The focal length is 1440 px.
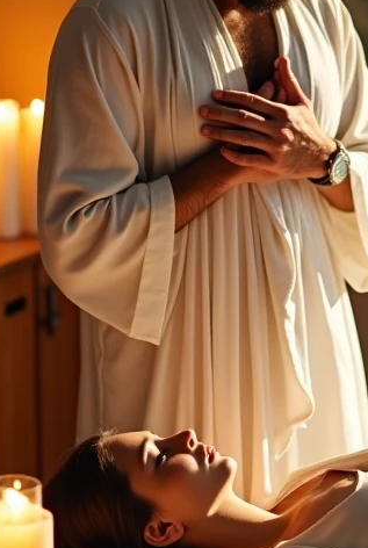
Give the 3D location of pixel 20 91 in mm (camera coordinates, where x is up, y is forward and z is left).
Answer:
(461, 3634, 412)

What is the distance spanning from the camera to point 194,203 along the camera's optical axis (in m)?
2.16

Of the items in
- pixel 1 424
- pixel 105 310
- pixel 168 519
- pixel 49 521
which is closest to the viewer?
pixel 49 521

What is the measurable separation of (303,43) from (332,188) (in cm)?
25

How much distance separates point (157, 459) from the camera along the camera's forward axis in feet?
6.24

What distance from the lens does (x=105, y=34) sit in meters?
2.17

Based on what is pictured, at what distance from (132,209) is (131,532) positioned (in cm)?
50

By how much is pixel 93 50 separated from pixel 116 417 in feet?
1.90

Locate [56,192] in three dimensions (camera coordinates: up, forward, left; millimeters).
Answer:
(122, 2154, 190)

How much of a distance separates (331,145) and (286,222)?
0.14 m

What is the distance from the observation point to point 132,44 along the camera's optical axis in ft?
7.18

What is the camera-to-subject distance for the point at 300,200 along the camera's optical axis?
7.52 ft

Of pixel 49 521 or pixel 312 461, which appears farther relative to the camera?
pixel 312 461

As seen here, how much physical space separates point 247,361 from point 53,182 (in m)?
0.41

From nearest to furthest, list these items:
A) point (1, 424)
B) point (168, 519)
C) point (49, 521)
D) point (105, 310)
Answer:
point (49, 521) < point (168, 519) < point (105, 310) < point (1, 424)

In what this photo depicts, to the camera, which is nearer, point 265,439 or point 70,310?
point 265,439

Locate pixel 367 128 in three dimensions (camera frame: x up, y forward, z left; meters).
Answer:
(0.26, 2.52, -0.32)

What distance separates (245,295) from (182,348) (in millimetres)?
127

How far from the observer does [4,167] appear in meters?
3.37

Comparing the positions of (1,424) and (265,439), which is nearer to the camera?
(265,439)

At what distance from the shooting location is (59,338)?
3.50 meters

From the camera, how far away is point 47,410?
3.42 metres

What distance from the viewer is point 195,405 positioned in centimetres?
224
